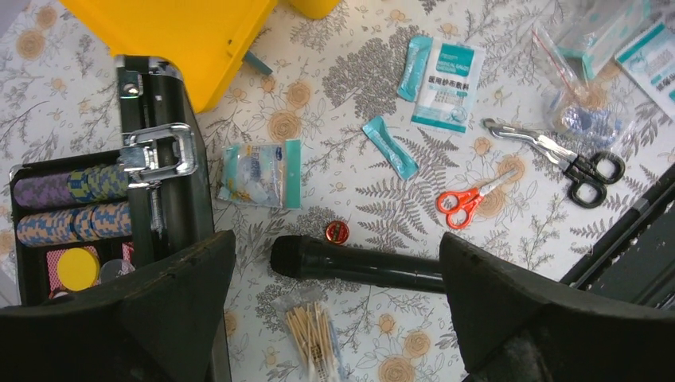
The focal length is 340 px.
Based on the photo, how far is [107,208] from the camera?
374mm

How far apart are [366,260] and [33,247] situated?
38.5 centimetres

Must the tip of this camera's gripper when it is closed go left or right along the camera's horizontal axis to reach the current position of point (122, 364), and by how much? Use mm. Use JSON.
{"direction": "left", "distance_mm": 45}

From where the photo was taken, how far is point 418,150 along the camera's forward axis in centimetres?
37.8

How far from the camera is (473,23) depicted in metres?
0.375

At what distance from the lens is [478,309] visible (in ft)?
0.345

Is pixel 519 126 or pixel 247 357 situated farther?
pixel 247 357

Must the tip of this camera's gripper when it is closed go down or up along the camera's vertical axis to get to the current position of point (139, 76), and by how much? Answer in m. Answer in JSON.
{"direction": "up", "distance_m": 0.080}

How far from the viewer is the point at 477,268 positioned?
10.6 cm

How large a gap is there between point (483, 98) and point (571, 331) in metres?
0.354

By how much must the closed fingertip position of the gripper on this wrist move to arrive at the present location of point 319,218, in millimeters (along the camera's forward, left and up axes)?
(240, 20, -8)

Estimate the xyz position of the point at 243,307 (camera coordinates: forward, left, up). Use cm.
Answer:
(39.6, 11.2, -13.1)

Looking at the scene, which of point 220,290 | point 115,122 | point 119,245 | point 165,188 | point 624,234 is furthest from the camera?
point 115,122

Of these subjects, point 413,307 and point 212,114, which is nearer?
point 413,307

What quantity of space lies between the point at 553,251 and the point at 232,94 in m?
0.400

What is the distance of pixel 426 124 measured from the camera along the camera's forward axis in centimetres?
37.7

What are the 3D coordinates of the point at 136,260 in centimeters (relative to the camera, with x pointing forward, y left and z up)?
(17.0, 10.1, -3.3)

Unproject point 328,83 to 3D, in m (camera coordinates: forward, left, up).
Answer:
(0.392, 0.012, 0.127)

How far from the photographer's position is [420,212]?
1.235ft

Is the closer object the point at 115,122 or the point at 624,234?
the point at 624,234

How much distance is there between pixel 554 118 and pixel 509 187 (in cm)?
8.4

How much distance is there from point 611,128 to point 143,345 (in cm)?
44.4

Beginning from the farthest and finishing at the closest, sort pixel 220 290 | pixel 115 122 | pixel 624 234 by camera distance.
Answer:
pixel 115 122 > pixel 624 234 > pixel 220 290

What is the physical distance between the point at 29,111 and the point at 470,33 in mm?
552

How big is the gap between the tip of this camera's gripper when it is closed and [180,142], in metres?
0.088

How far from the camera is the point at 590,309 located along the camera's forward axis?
6.6cm

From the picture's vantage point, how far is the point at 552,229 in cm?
36.0
